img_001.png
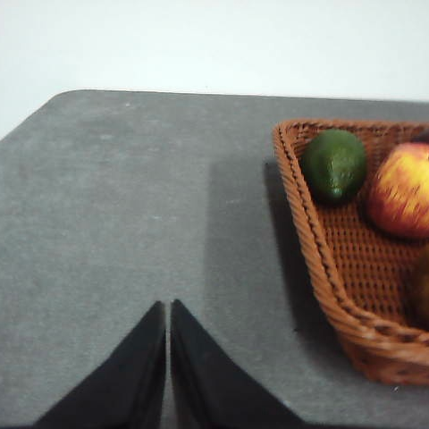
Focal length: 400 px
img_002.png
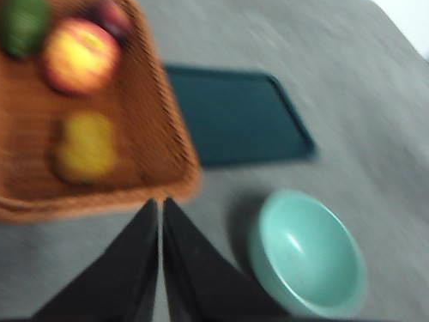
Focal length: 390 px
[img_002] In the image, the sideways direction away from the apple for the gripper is right.
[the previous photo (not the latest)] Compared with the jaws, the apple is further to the right in the image.
